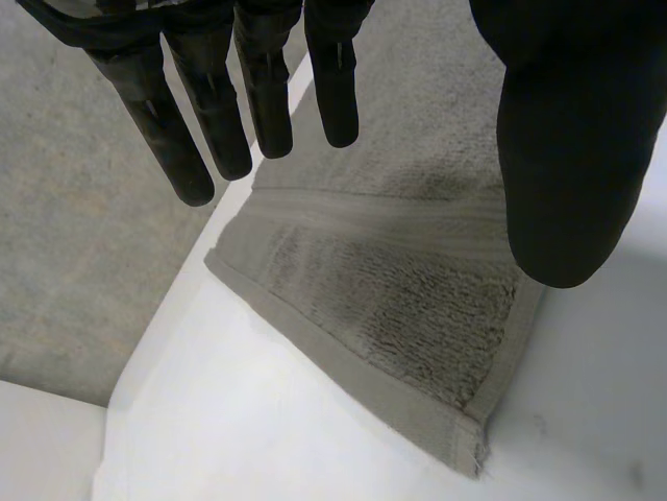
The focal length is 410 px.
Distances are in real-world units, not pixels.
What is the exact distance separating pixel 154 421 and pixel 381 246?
0.301 metres

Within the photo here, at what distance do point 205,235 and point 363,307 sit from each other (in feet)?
1.390

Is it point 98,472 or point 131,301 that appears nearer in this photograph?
point 98,472

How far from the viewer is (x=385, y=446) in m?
0.160

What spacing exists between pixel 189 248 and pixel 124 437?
275 mm

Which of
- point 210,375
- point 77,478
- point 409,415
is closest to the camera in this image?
point 409,415

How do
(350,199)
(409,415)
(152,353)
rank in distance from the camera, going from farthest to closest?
(152,353)
(350,199)
(409,415)

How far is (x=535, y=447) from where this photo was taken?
4.64 inches

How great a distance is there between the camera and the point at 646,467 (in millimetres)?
97

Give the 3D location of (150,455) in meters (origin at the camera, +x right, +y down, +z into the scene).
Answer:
(-0.160, 0.175, 0.353)

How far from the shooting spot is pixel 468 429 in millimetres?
135

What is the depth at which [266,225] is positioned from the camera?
0.392 metres

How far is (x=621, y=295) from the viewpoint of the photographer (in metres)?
0.119

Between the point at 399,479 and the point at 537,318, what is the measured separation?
7.5cm

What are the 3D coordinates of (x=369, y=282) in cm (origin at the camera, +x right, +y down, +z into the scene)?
(1.9, 1.5, 22.2)

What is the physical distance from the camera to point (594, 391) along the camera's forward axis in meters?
0.113

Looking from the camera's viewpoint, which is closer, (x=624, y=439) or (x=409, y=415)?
(x=624, y=439)

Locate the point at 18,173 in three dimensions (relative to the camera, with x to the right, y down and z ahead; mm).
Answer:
(-397, -101, 509)

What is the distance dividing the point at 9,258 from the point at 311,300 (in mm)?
483

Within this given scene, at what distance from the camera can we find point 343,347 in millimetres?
209

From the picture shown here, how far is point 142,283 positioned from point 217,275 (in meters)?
0.223

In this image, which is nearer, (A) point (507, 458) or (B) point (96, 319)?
(A) point (507, 458)

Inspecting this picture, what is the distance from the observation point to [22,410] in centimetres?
49.7
